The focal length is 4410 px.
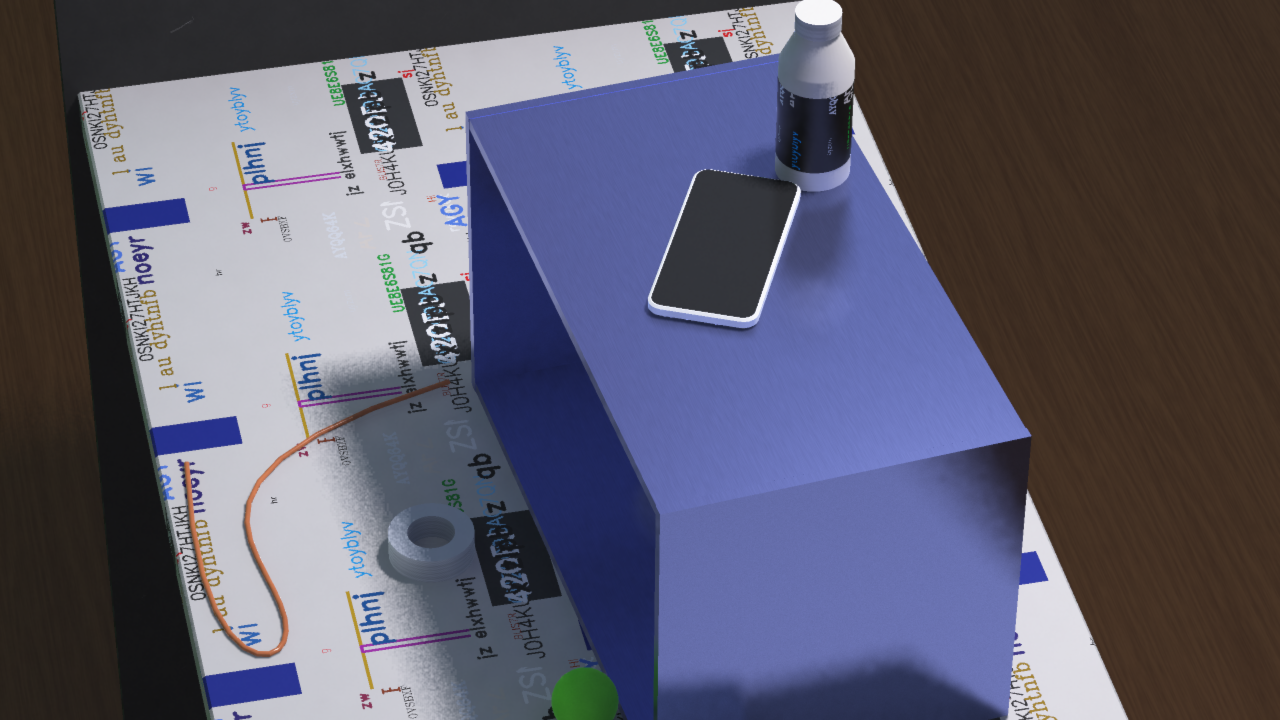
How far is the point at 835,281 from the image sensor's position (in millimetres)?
2797

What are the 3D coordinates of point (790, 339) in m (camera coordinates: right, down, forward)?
(0.094, -0.013, 2.753)

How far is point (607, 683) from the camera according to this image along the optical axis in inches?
110.35

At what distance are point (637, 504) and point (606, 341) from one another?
0.25 meters

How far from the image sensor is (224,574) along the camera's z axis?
9.624 ft

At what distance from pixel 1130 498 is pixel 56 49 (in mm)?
1273

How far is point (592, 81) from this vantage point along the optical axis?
335.7 centimetres

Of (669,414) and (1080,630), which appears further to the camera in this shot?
(1080,630)

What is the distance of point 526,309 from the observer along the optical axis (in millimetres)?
3045

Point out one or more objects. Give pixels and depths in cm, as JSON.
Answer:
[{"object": "ball", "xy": [585, 696], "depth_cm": 279.3}]

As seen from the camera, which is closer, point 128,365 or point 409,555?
point 409,555

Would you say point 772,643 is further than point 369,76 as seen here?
No

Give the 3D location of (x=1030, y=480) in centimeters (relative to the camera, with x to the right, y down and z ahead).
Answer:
(36.4, 11.2, 410.8)

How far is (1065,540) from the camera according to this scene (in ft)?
13.27

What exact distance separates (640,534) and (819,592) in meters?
0.27

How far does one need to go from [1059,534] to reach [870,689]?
1294 mm

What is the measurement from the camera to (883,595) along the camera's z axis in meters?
2.73

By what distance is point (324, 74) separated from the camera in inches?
132.35
